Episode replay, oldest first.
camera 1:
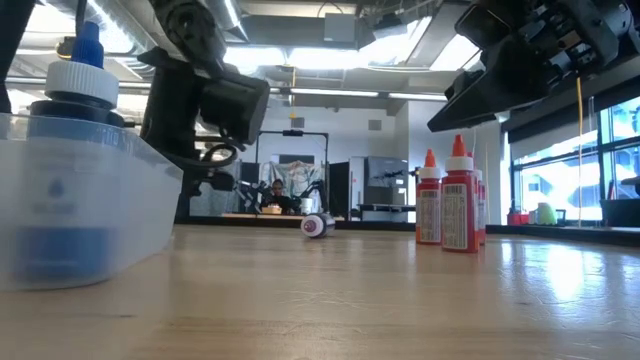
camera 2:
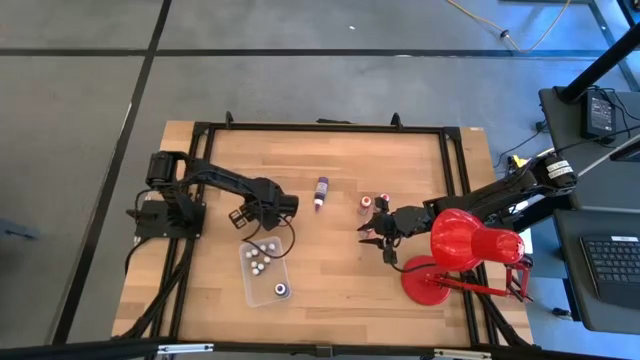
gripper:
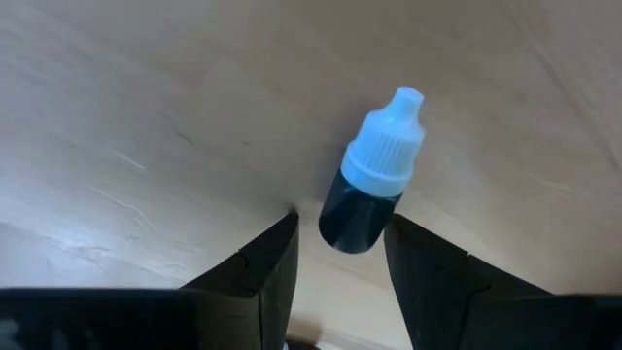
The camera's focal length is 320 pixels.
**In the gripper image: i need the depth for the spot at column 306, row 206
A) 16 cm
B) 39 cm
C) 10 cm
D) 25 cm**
C

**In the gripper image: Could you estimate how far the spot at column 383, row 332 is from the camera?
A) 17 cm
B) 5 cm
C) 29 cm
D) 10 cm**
A

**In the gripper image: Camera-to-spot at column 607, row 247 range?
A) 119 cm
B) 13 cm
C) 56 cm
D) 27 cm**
B

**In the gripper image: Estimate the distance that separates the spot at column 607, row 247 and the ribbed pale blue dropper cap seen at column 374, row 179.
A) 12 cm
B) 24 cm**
A

